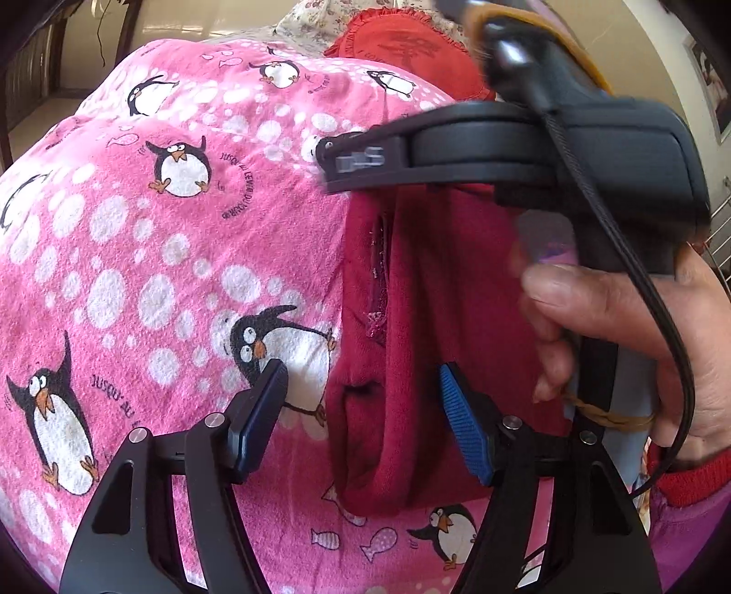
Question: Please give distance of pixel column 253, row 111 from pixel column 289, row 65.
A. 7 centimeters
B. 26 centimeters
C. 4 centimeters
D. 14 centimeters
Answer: A. 7 centimeters

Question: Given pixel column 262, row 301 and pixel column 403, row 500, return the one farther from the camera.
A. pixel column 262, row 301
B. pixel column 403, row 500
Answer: A. pixel column 262, row 301

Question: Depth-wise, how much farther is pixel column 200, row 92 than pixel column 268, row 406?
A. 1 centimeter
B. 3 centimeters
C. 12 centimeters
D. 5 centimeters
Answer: D. 5 centimeters

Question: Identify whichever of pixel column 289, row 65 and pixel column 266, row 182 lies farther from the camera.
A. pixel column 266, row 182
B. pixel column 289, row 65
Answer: B. pixel column 289, row 65

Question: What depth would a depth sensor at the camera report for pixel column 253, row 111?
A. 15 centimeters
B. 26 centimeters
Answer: A. 15 centimeters

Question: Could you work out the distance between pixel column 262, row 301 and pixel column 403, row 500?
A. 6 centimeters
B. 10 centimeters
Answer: B. 10 centimeters

